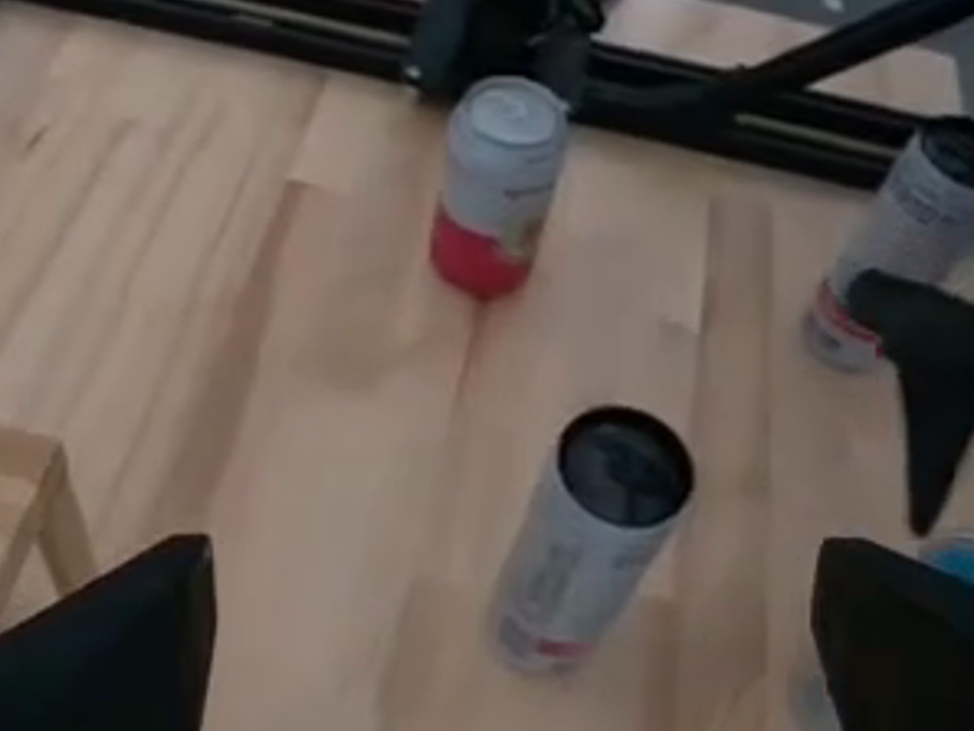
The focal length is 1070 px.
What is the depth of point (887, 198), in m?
0.581
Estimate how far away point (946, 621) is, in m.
0.085
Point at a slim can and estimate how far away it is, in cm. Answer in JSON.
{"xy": [942, 191], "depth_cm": 54.6}
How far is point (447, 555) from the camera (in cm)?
55.8
